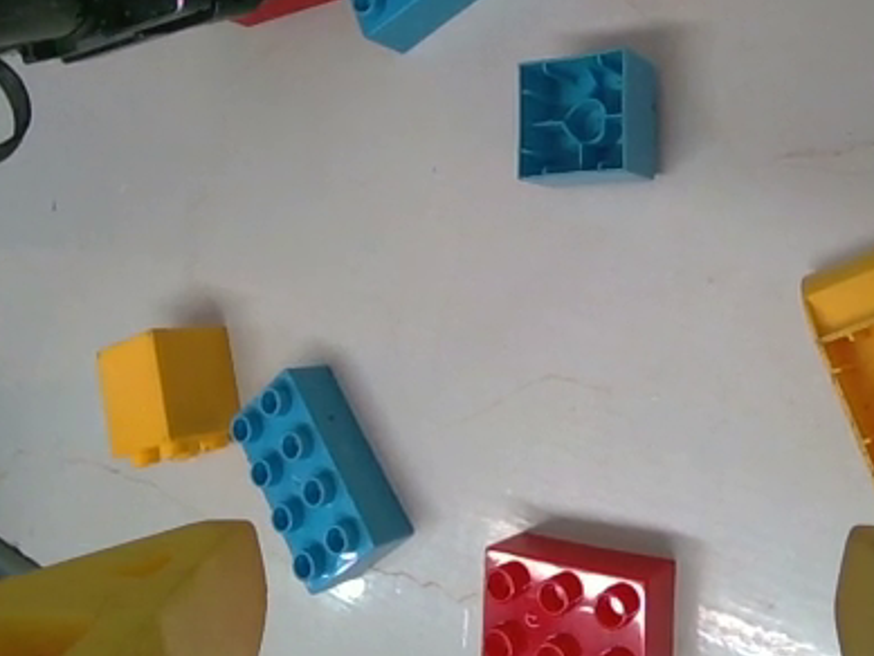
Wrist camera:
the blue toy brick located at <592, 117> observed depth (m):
0.236
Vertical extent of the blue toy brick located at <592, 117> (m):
0.023
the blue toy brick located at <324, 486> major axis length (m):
0.063
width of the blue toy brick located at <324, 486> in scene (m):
0.036
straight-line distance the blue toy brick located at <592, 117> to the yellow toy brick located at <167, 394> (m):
0.170
